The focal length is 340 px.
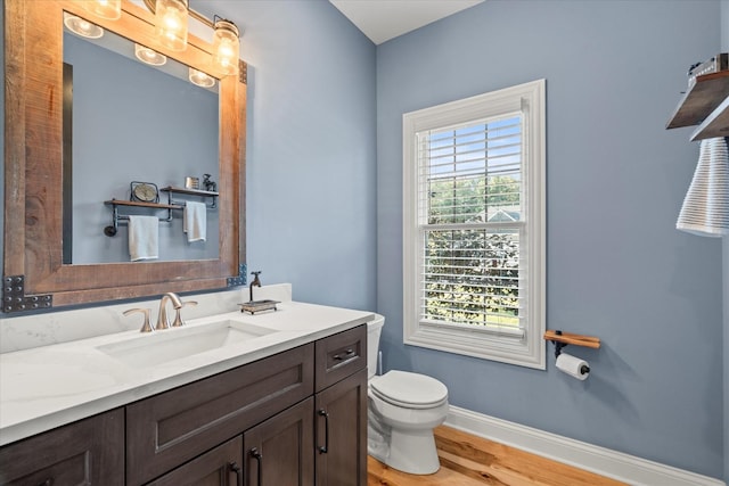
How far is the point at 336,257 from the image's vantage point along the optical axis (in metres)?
2.24

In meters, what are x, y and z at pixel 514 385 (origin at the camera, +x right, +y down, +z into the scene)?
(0.92, 0.88, 2.11)

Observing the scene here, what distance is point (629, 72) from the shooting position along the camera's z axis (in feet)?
5.82

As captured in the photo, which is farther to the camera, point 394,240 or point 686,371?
point 394,240

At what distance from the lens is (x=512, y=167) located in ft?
6.98

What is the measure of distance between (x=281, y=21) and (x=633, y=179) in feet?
6.67

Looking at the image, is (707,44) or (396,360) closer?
(707,44)

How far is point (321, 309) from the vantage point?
156cm

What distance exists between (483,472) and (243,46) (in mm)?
2502

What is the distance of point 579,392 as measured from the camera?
6.27ft

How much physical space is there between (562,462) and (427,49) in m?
2.73

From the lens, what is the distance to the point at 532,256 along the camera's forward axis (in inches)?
80.7

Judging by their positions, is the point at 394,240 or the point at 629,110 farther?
the point at 394,240

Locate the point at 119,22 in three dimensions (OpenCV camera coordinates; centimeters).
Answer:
(-87, -79, 122)

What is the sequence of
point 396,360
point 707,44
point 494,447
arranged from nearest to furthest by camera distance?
1. point 707,44
2. point 494,447
3. point 396,360

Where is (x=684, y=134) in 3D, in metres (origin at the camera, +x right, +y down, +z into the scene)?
(1.54, -0.52, 1.65)

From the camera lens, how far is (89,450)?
667mm

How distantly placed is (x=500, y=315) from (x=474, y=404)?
62 cm

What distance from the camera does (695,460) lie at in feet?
5.42

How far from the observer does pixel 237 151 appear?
1.59 metres

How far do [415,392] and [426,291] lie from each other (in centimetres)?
77

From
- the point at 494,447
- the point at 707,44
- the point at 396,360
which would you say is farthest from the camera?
the point at 396,360

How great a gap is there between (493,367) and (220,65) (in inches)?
88.5
